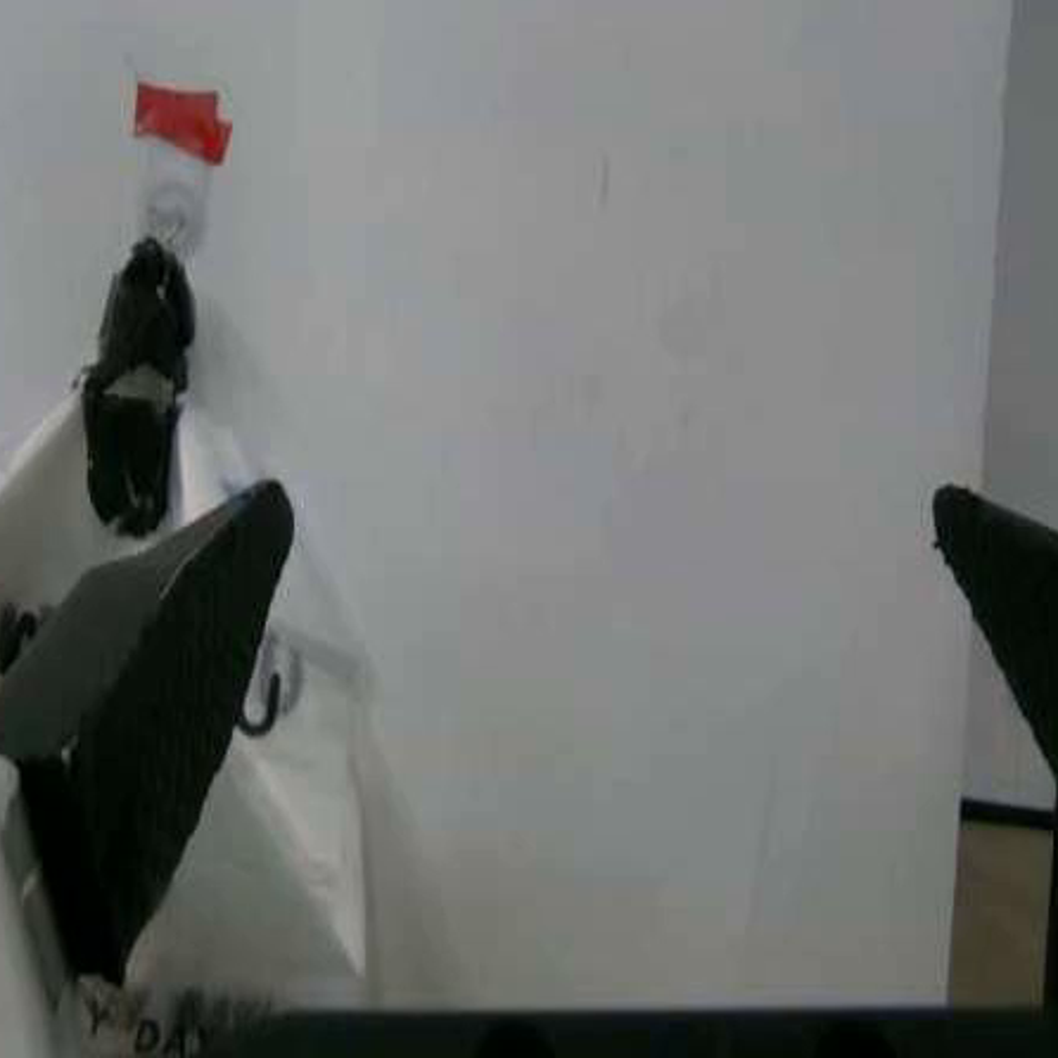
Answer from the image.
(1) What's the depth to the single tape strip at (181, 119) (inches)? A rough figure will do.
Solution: It's about 19 inches away.
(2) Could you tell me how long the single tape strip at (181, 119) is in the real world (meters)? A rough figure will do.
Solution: Somewhere around 0.06 meters.
